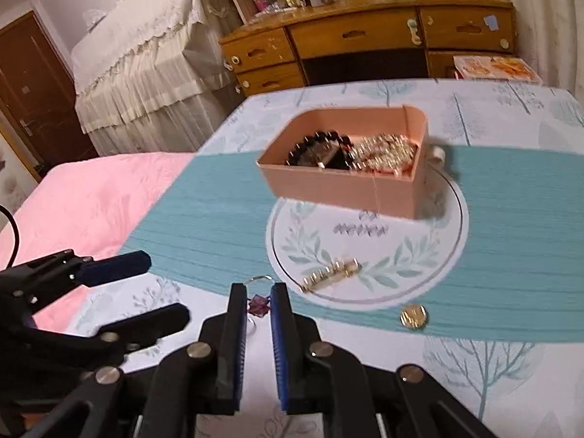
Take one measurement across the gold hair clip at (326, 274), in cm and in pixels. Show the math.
Actual span ≈ 5.2 cm
Opposite edges: (303, 283), (359, 262)
Span in the image = √((359 - 303)² + (283 - 262)²) = 60 px
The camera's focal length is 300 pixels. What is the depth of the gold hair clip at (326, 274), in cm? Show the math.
Distance = focal length × actual span / span in the image = 300 × 5.2 / 60 = 26.0 cm
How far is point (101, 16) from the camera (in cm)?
153.0
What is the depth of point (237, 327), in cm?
9.2
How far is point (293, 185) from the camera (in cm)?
31.6
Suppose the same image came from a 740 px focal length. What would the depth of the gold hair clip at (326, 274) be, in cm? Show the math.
Distance = focal length × actual span / span in the image = 740 × 5.2 / 60 = 64.1 cm
